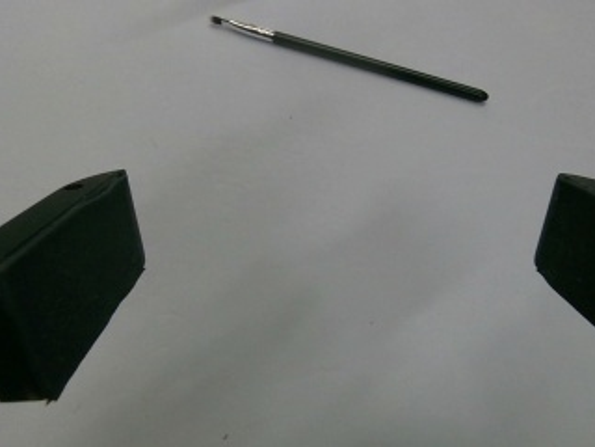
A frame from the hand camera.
Seen from the camera, the brush located at (x=359, y=60) lies at a depth of 211 mm.
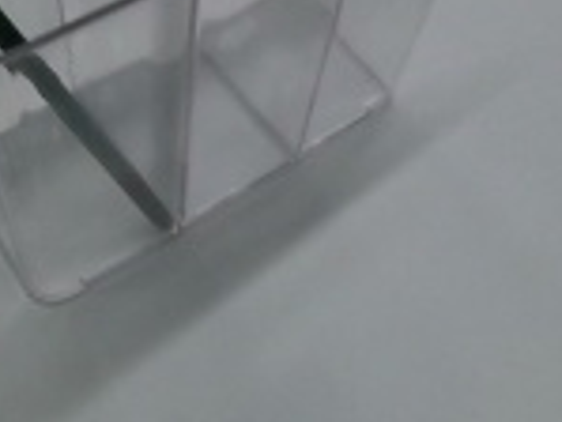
Seen from the camera, the surface at (x=488, y=386) lies at a depth of 219 mm.
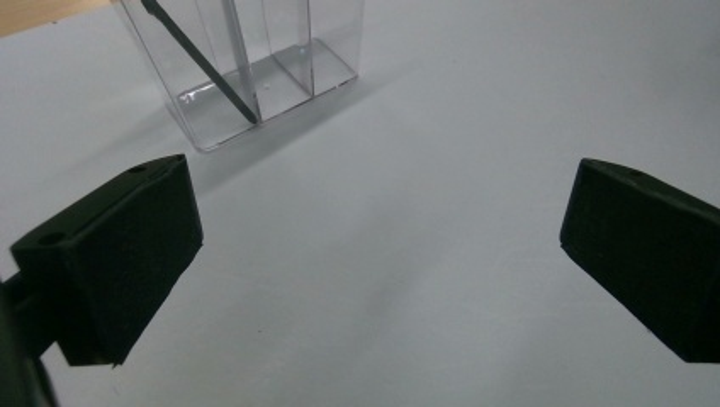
Seen from the camera, the surface at (x=338, y=148) lies at a depth of 238 mm.
